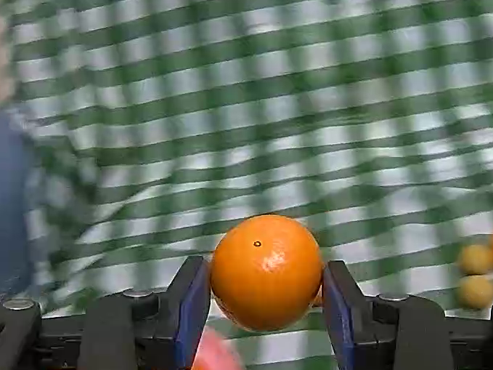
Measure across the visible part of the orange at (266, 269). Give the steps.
Real span ≈ 2.8 cm
Endpoints: (266, 215), (266, 329)
Span in pixels = 329 − 215 = 114 px
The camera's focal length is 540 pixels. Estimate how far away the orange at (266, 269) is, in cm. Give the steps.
Distance from the camera = focal length × real span ÷ span in pixels = 540 × 2.8 ÷ 114 = 13.3 cm
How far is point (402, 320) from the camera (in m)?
0.090
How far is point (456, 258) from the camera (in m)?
0.451
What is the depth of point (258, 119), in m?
0.719
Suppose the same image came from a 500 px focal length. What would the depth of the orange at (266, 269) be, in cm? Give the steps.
Distance from the camera = focal length × real span ÷ span in pixels = 500 × 2.8 ÷ 114 = 12.3 cm
